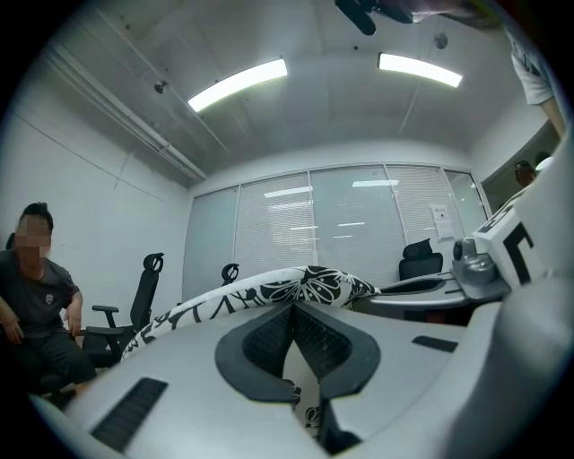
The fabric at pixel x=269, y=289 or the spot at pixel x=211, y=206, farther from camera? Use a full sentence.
Depth comparison of the fabric at pixel x=269, y=289 and the spot at pixel x=211, y=206: the farther is the spot at pixel x=211, y=206.
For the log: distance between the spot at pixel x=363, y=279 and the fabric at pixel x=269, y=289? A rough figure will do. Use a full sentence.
The spot at pixel x=363, y=279 and the fabric at pixel x=269, y=289 sit about 150 centimetres from each other.
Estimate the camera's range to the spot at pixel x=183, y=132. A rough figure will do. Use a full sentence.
The estimated depth of the spot at pixel x=183, y=132 from the camera is 176 centimetres.
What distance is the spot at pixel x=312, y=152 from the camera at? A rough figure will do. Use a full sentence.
The spot at pixel x=312, y=152 has a depth from the camera of 184 centimetres.
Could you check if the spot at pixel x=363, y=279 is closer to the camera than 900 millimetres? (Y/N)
N.
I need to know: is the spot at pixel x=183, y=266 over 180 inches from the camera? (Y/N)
N.
